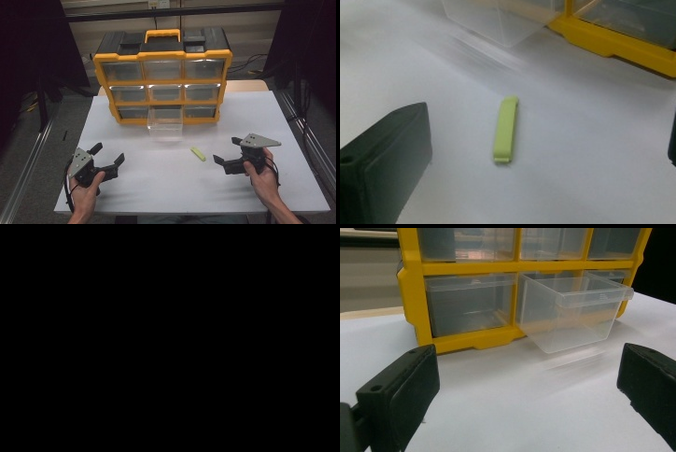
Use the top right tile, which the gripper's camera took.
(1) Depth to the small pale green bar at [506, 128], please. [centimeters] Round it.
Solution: Approximately 20 cm.
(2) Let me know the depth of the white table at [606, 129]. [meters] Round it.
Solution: 0.20 m, roughly.
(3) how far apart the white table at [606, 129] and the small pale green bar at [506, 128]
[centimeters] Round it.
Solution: Roughly 8 cm.
